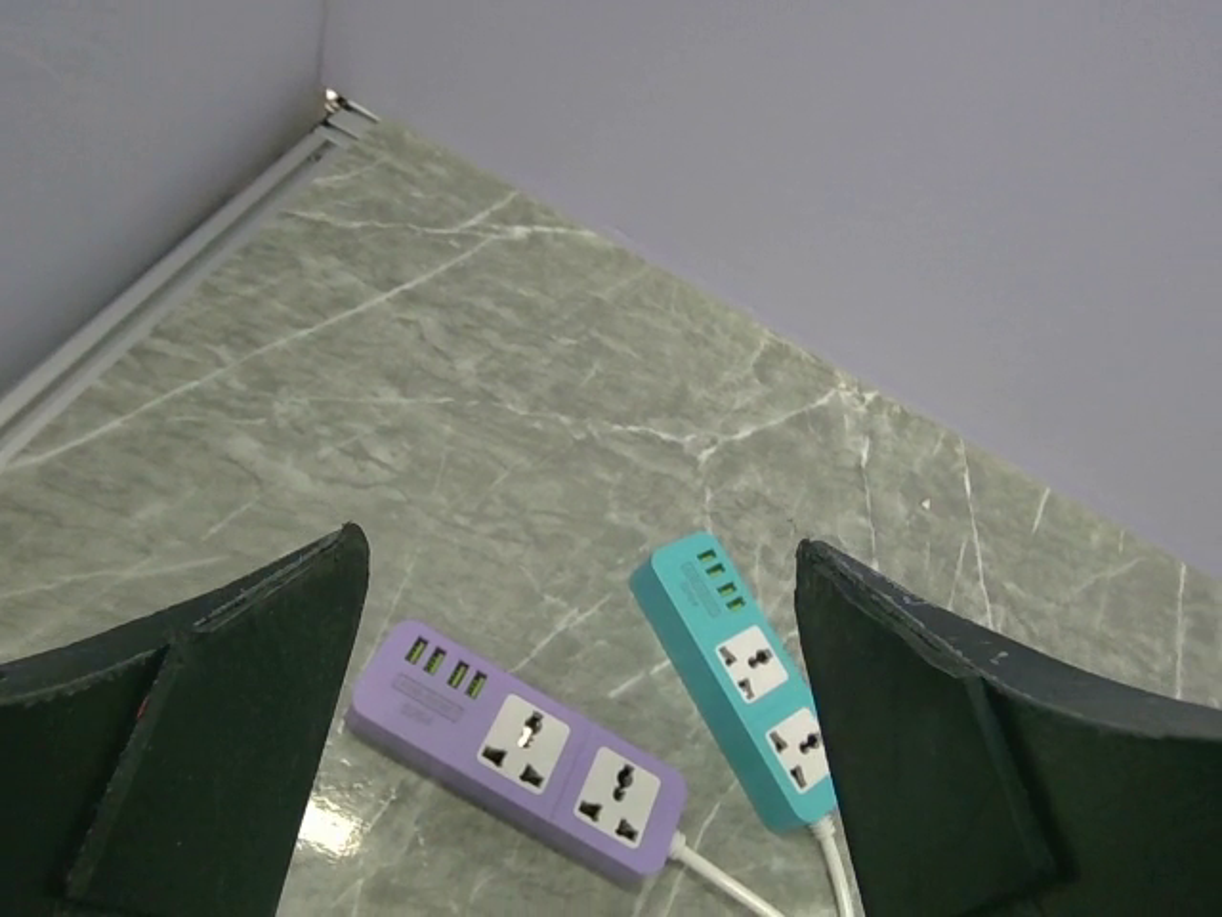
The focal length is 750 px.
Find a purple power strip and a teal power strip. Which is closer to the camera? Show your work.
Purple power strip: pixel (434, 705), depth: about 32.9 cm
Teal power strip: pixel (739, 677), depth: about 39.4 cm
Comparison: 32.9 < 39.4
Answer: purple power strip
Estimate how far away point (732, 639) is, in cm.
40.4
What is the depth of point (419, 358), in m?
0.46
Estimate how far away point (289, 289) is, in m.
0.45
